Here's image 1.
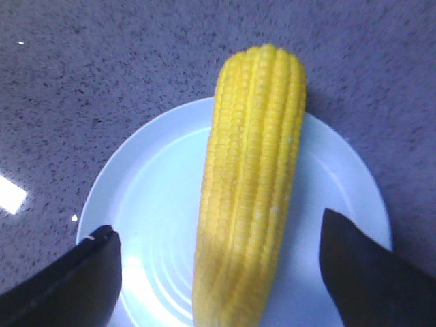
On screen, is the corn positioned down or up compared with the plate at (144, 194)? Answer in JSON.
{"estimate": "up"}
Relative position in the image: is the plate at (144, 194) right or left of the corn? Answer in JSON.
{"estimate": "left"}
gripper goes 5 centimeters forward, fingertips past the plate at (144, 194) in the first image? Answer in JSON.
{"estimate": false}
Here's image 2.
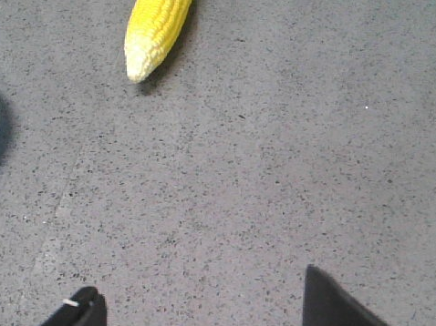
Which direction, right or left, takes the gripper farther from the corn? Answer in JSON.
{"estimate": "right"}
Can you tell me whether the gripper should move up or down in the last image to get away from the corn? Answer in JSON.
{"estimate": "down"}
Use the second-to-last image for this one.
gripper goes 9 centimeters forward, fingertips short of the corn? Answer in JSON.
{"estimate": false}
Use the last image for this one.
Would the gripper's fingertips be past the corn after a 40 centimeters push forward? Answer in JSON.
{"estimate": true}
